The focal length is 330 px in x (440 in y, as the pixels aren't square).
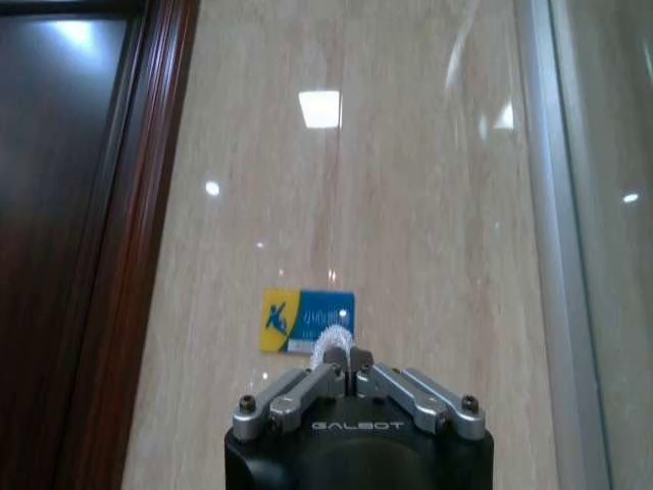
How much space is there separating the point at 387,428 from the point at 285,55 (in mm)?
485

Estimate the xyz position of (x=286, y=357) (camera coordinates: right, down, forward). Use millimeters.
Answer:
(-57, 104, 427)

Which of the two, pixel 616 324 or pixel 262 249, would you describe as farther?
pixel 262 249

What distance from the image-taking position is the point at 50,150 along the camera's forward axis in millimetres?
654

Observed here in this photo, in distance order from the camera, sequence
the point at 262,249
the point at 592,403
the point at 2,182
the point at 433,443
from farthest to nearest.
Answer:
the point at 2,182 > the point at 262,249 > the point at 592,403 > the point at 433,443

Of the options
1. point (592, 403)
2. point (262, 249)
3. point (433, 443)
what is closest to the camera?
point (433, 443)

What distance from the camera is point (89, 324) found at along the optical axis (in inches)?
22.04

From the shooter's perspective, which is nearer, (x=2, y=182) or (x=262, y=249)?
(x=262, y=249)

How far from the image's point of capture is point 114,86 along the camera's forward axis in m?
0.65

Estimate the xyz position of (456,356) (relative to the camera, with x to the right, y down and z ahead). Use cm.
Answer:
(15.4, 9.8, 40.6)

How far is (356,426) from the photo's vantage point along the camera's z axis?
131 millimetres

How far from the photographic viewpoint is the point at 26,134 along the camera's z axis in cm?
66.4

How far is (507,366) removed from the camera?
0.40 m

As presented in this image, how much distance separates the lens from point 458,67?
1.558 ft

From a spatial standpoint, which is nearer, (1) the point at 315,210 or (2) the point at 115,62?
(1) the point at 315,210

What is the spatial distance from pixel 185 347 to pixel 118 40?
53.4 centimetres

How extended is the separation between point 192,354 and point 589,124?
21.66 inches

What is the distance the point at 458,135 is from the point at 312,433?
0.41m

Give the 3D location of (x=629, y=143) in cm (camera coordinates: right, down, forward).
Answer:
(35.3, -9.4, 39.3)

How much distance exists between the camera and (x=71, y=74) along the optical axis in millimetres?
677

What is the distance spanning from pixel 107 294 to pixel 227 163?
28.2 cm

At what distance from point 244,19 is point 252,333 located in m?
0.38

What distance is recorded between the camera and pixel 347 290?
437 millimetres
